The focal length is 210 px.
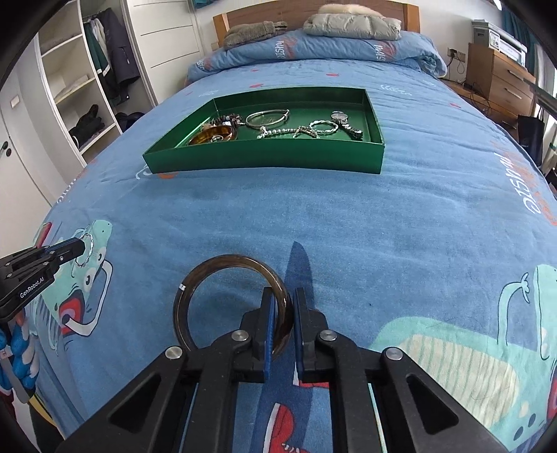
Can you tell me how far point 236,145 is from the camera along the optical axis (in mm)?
203

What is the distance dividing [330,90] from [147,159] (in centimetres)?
31.7

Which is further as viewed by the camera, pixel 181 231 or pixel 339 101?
pixel 339 101

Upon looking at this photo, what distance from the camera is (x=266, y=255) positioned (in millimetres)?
153

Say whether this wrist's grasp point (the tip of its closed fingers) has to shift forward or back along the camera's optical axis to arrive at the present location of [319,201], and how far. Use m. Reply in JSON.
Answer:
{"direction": "forward", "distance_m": 0.047}

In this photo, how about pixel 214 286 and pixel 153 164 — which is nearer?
pixel 214 286

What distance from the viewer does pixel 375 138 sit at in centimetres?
19.8

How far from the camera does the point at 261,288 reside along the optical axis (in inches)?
5.51

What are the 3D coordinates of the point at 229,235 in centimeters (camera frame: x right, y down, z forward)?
(-4.4, -0.2, 17.1)

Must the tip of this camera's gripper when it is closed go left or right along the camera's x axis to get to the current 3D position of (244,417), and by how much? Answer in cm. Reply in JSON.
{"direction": "left", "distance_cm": 2.4}

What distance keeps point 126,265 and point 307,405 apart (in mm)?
206

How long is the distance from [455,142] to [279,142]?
0.909 feet

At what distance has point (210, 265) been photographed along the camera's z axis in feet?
0.43

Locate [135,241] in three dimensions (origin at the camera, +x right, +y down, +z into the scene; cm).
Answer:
(-16.0, 0.4, 19.2)

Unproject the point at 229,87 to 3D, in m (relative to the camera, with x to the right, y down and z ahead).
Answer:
(-0.175, -0.490, 0.558)

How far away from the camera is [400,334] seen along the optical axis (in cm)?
10.7

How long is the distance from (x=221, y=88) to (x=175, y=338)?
0.73m

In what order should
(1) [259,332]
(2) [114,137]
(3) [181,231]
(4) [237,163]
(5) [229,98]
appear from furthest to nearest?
(2) [114,137] → (5) [229,98] → (4) [237,163] → (3) [181,231] → (1) [259,332]

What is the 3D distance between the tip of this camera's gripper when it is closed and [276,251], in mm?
37

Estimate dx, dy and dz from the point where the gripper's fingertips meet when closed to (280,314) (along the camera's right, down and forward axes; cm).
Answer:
(-0.3, 0.5, -2.0)

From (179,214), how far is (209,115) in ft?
0.91

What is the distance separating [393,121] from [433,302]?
28.5 cm

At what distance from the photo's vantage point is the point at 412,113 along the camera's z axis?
0.971 ft

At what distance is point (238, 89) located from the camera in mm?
503

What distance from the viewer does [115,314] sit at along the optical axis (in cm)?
14.7

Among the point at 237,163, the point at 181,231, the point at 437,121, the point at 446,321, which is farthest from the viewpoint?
the point at 437,121
